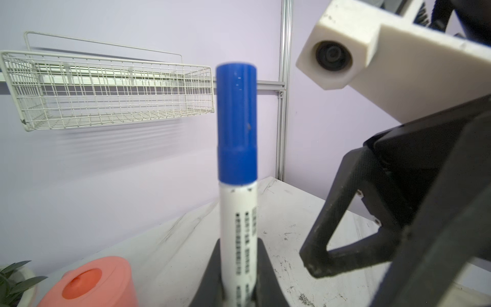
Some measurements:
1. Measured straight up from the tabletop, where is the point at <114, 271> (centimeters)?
11.9
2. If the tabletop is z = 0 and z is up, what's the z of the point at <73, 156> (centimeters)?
22.3
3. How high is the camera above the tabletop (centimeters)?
33.9
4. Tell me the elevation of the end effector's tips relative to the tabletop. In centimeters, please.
26.3
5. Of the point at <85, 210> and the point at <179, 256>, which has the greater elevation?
point at <85, 210>
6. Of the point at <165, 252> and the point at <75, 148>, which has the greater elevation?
point at <75, 148>
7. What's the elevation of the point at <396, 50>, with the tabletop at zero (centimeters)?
35.6
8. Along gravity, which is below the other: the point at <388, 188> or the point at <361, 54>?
point at <388, 188>
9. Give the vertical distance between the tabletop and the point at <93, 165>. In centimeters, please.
19.6
